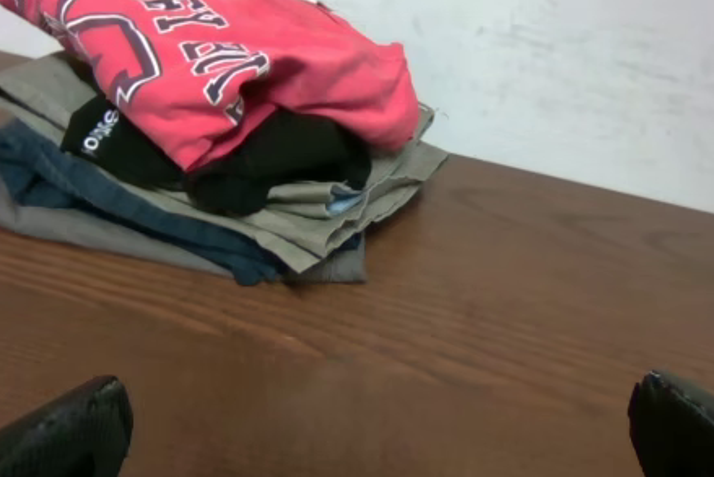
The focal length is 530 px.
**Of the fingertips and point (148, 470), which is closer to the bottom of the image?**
Point (148, 470)

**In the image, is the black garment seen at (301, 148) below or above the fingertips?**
Above

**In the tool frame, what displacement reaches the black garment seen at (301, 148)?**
Left by 2.1 inches, down by 1.7 inches, forward by 10.4 inches

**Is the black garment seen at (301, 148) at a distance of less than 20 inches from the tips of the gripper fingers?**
Yes

